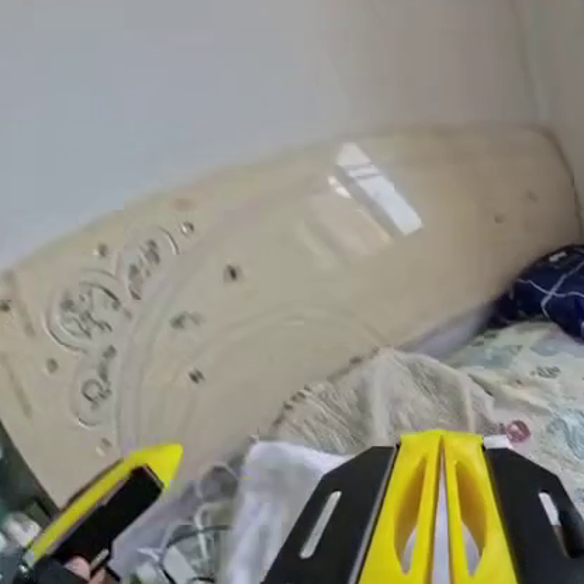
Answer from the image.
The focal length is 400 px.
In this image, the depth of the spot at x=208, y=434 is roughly 0.86 meters.
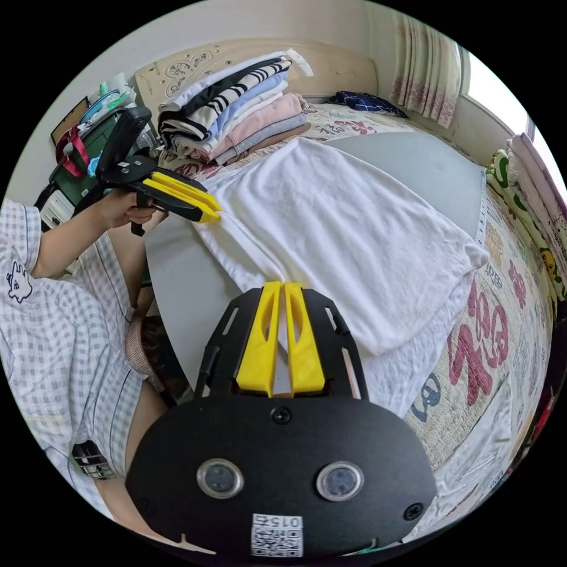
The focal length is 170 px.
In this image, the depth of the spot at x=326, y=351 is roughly 0.07 meters.
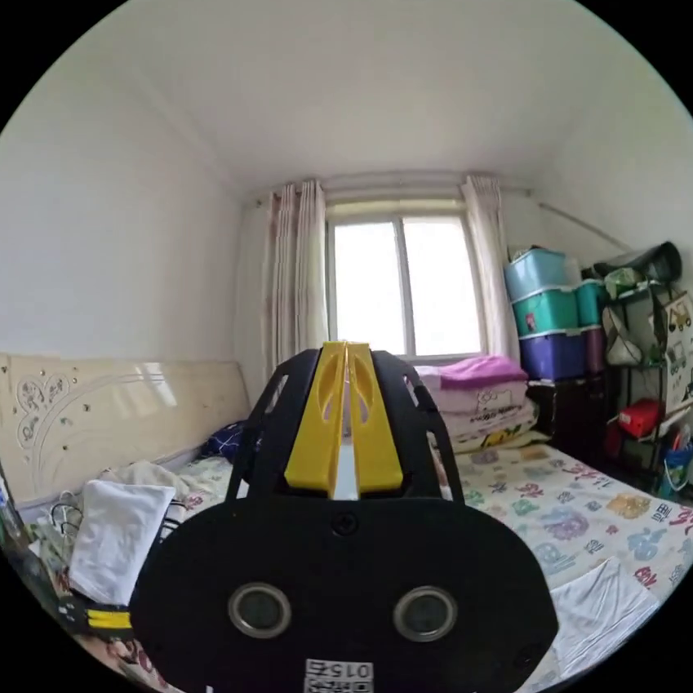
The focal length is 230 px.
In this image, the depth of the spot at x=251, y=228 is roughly 2.27 meters.
